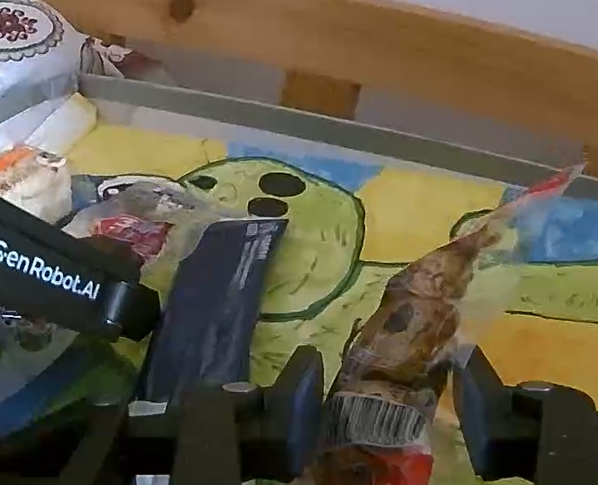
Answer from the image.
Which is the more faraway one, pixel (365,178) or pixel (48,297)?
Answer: pixel (365,178)
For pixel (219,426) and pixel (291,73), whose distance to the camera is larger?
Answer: pixel (291,73)
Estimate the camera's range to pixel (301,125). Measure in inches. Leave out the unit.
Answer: 13.6
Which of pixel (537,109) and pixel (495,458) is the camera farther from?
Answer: pixel (537,109)
